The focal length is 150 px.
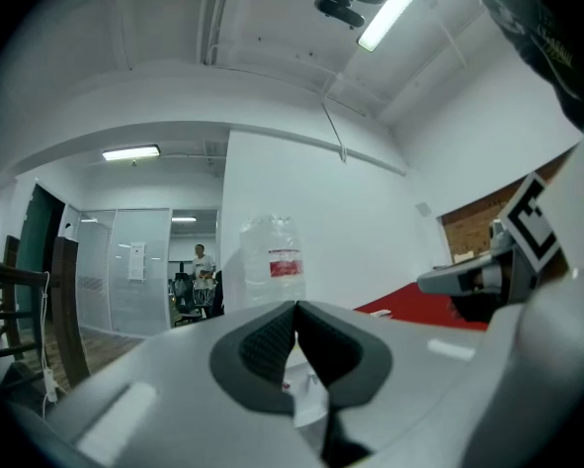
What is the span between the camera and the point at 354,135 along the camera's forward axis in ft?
4.745

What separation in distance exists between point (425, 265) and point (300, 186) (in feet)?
5.835

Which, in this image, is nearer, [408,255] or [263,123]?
[263,123]

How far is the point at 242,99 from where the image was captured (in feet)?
3.333

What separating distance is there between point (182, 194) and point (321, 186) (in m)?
2.655

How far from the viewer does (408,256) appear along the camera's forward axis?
52.51 inches

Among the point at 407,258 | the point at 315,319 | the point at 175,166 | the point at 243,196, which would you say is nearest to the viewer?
the point at 315,319

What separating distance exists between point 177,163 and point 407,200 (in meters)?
3.930

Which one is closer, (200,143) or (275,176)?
(275,176)

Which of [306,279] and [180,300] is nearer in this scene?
[306,279]

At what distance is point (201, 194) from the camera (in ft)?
8.315

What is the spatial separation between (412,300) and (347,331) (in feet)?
3.667

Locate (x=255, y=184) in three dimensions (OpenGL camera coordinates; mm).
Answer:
(-233, 314, -902)

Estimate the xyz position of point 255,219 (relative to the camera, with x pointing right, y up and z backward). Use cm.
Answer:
(-14.6, 5.9, -58.3)

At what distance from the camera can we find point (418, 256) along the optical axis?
142.2cm

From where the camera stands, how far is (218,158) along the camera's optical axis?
7.096 ft

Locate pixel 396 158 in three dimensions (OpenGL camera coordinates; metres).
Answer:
(1.510, 1.070, -1.738)

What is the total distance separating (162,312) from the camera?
5.962 ft

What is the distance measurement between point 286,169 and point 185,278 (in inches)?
121.96

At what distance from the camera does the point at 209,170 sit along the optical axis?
2.674 m

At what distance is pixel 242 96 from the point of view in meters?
1.028

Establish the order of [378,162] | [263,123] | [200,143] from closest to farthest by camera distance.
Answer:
[263,123] < [378,162] < [200,143]

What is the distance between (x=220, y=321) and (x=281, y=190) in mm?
949
